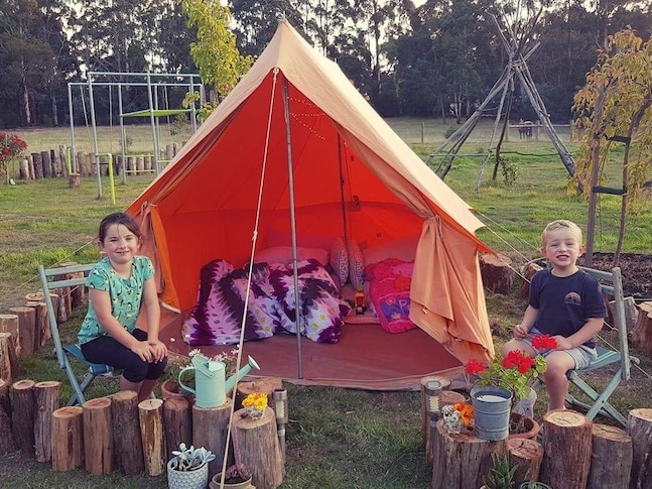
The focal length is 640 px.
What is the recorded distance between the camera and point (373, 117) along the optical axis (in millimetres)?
4277

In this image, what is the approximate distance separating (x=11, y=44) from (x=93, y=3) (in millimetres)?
8419

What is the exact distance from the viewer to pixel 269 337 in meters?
4.36

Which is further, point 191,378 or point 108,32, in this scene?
point 108,32

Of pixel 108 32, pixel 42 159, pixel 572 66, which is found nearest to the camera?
pixel 42 159

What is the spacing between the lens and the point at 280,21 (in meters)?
4.09

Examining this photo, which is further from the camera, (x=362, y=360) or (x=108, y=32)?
(x=108, y=32)

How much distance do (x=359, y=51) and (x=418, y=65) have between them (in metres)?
6.97

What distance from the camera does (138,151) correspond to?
1742cm

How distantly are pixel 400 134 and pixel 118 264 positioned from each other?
21780 mm

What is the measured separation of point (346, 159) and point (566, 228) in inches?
111

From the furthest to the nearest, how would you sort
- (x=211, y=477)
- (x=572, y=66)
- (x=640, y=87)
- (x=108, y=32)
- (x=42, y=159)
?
(x=108, y=32) > (x=572, y=66) > (x=42, y=159) > (x=640, y=87) > (x=211, y=477)

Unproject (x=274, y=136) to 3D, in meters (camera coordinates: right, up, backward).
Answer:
(-0.40, 0.84, -4.99)

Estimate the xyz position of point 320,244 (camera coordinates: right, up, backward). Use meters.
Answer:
(-0.05, 0.00, -5.74)

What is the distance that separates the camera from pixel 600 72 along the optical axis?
15.4 ft

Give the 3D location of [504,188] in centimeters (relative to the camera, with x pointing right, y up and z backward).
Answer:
(298, 94, -1074)

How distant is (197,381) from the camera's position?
257cm

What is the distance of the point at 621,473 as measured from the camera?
235cm

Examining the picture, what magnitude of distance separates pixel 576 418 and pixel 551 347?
30cm

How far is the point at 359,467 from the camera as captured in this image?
2740mm

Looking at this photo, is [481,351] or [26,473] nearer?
[26,473]

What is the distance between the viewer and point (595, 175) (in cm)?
459

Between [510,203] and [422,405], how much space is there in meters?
6.98
